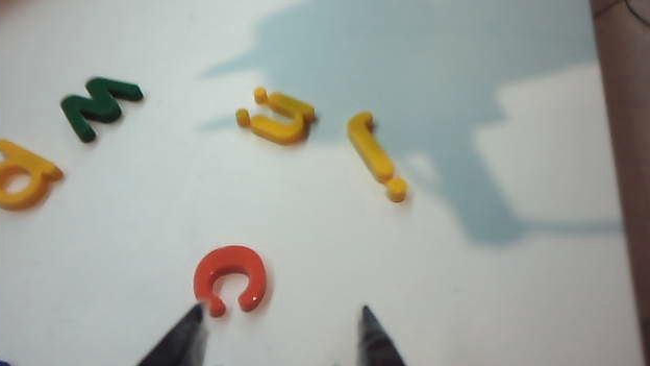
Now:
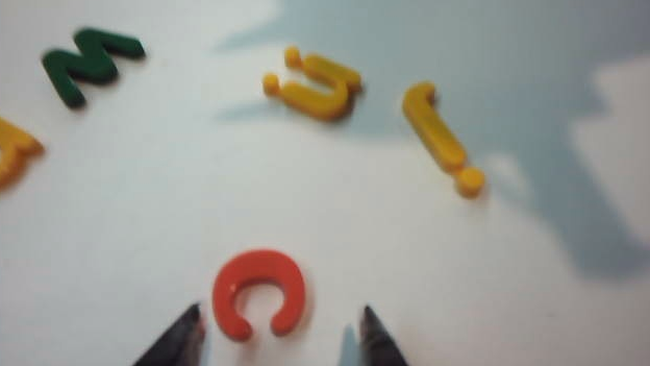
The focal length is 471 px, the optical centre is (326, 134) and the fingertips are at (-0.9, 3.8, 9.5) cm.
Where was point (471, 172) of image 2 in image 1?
[398, 181]
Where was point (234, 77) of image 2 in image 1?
[214, 112]
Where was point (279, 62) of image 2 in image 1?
[250, 99]
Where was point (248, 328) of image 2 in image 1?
[222, 306]
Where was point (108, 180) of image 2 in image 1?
[114, 197]
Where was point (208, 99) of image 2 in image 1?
[193, 130]
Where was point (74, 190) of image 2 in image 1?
[87, 205]
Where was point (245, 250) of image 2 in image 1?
[220, 246]
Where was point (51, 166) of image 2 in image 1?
[69, 187]
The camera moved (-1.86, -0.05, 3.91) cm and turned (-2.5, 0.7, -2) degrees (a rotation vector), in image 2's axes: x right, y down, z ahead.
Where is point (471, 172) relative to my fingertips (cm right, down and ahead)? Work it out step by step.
Match in image 1: (398, 181)
Lens distortion: small
Without the rotation = (398, 181) rotated by (2.5, -0.7, 2) degrees = (391, 163)
Disparity in x = 391 - 471 = -80 px
Pixels from centre = 391 - 326 = 65 px
Depth = (focal length · move right - pixels from centre · move ahead) / disparity = (471 · (-1.86) - 65 · 3.91) / (-80) = (-876.06 - 254.15) / (-80) = -1130.21 / (-80) = 14.1 cm
Right of the camera = (x - centre x) · depth / focal length = (471 - 326) · 14.1 / 471 = 4.3 cm
Down from the camera = (y - centre y) · depth / focal length = (172 - 134) · 14.1 / 471 = 1.1 cm
From the fingertips = (right, down, depth) - fingertips = (4.3, 1.1, 14.1) - (-0.9, 3.8, 9.5) = (5.2, -2.7, 4.6) cm
Is that point where the fingertips would close? no
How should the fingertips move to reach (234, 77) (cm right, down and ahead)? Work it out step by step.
Match in image 1: (214, 112)
Lens distortion: small
Without the rotation = (214, 112) rotated by (2.5, -0.7, 2) degrees = (209, 87)
Disparity in x = 209 - 234 = -25 px
Pixels from centre = 209 - 326 = -117 px
Depth = (focal length · move right - pixels from centre · move ahead) / disparity = (471 · (-1.86) - (-117) · 3.91) / (-25) = (-876.06 - (-457.47)) / (-25) = -418.59 / (-25) = 16.7 cm
Right of the camera = (x - centre x) · depth / focal length = (234 - 326) · 16.7 / 471 = -3.3 cm
Down from the camera = (y - centre y) · depth / focal length = (77 - 134) · 16.7 / 471 = -2.0 cm
From the fingertips = (right, down, depth) - fingertips = (-3.3, -2.0, 16.7) - (-0.9, 3.8, 9.5) = (-2.4, -5.8, 7.2) cm
Is that point where the fingertips would close? no
